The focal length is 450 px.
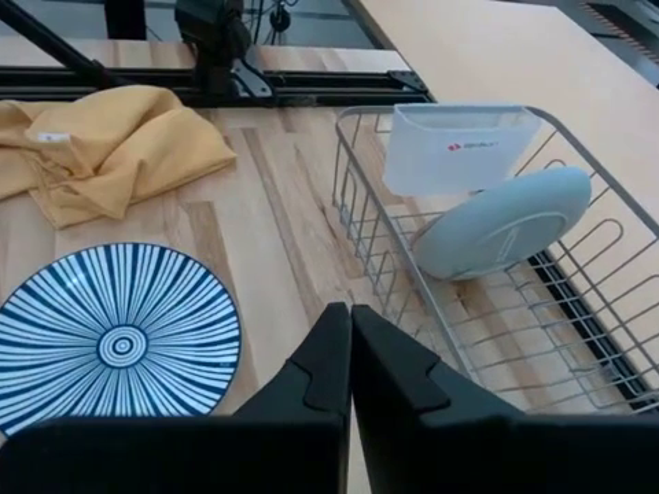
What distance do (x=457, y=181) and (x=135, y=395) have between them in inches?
18.30

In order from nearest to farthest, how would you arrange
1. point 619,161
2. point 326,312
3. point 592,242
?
1. point 326,312
2. point 592,242
3. point 619,161

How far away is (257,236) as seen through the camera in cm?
54.5

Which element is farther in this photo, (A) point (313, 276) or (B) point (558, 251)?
(B) point (558, 251)

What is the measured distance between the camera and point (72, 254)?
0.433 meters

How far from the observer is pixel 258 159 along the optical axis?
0.633m

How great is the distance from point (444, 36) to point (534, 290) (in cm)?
72.1

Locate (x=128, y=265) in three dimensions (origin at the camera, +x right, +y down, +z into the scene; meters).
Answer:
(-0.205, 0.019, 0.446)

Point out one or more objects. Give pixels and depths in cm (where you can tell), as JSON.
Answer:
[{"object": "pale wooden plank worktop", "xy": [276, 179], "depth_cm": 61.8}, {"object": "yellow cloth", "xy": [85, 151], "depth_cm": 50.7}, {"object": "grey metal wire rack", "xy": [580, 297]}]

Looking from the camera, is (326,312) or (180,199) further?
(180,199)

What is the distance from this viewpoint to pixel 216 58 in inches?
25.16

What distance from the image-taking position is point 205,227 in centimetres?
53.5

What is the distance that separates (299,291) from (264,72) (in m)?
0.447

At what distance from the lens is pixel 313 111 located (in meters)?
0.739

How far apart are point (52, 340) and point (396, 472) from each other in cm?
41.1

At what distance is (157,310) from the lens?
0.429 m

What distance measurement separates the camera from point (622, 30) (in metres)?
3.583

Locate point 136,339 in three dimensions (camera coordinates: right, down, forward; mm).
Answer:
(-181, 87, 409)
